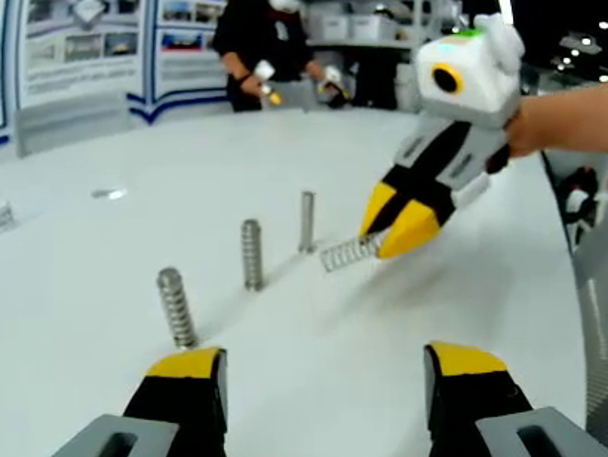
**Question:** quick check: the spot at pixel 108,193 or the spot at pixel 521,399 closer to cam?
**Answer:** The spot at pixel 521,399.

**Question:** Which lies at the greater depth: the spot at pixel 89,192 or the spot at pixel 240,146?
**Answer:** The spot at pixel 240,146.

**Question:** Which has the lower depth value, the spot at pixel 186,57 or the spot at pixel 398,297?
**Answer:** The spot at pixel 398,297.

**Question:** Could you estimate how far the spot at pixel 110,147 is from the camera? Say it as you would aloud.
**Answer:** Twenty-eight inches.

